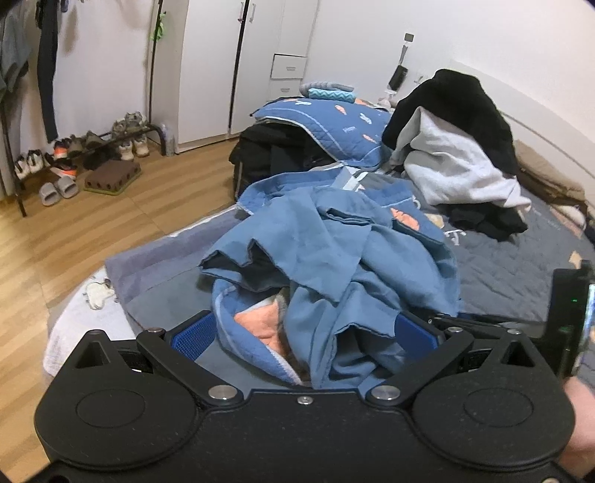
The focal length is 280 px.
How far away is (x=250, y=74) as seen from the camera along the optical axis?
1615 mm

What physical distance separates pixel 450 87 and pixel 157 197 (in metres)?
1.31

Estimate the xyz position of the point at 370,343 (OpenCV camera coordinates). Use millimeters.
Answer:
(65, 97, 265)

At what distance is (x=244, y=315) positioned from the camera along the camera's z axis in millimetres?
289

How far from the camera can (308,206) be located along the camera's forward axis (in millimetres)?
321

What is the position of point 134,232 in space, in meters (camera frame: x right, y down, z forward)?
(-0.738, -0.063, 1.044)

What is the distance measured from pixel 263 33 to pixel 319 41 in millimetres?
568

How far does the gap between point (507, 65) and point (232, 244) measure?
6.366 ft

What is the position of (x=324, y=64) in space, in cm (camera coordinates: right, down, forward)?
(14.8, -146.4, 189.4)

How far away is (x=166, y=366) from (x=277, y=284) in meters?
0.25

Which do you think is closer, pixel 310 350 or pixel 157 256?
pixel 310 350

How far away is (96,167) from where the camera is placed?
1284 millimetres

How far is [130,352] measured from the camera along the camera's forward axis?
78 millimetres

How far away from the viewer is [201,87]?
1.40m

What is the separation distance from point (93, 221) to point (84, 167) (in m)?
0.56

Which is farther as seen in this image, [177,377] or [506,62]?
[506,62]

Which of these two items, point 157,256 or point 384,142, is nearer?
point 157,256

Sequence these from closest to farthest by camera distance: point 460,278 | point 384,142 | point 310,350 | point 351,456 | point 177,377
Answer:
point 351,456
point 177,377
point 310,350
point 460,278
point 384,142

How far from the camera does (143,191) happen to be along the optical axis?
4.165ft

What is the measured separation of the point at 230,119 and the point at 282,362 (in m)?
1.85

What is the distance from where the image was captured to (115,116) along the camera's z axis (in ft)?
4.50

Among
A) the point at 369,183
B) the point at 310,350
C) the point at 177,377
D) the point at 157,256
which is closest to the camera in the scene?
the point at 177,377

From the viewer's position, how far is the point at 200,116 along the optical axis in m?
1.53
